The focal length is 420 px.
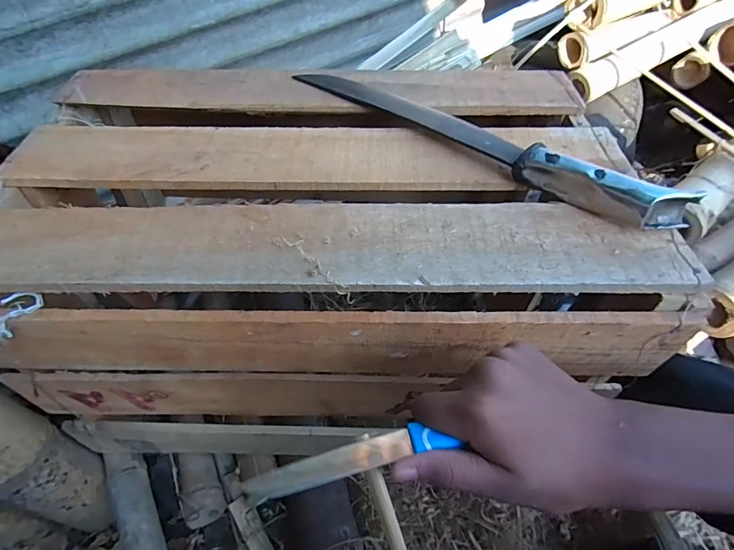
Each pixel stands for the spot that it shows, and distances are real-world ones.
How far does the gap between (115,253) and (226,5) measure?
0.71m

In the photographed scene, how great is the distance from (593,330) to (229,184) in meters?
0.32

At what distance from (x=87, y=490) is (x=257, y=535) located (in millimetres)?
220

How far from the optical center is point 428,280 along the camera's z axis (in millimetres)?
300

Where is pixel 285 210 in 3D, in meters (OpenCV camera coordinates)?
(-0.069, -0.054, 0.345)

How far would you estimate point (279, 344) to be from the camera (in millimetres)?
330

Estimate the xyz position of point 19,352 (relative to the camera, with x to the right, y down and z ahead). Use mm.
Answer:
(-285, 63, 332)

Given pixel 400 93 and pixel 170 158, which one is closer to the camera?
pixel 170 158

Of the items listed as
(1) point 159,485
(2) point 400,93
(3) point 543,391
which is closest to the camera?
(3) point 543,391

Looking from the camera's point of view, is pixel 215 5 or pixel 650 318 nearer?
pixel 650 318

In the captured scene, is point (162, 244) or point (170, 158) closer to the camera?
point (162, 244)

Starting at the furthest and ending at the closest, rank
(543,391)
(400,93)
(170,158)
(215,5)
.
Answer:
1. (215,5)
2. (400,93)
3. (170,158)
4. (543,391)

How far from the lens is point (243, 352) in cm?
33.9

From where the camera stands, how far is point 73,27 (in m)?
0.71

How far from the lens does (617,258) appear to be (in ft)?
1.03

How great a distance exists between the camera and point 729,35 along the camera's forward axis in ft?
2.39

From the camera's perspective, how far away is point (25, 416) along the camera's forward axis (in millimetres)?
429

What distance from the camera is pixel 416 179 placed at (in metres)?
0.38

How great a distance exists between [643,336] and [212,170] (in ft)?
1.25

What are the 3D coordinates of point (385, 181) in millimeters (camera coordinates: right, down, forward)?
(16, -84, 379)

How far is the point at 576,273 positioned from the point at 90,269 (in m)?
0.35

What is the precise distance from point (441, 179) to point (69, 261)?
308 mm

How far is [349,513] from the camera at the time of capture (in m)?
0.52
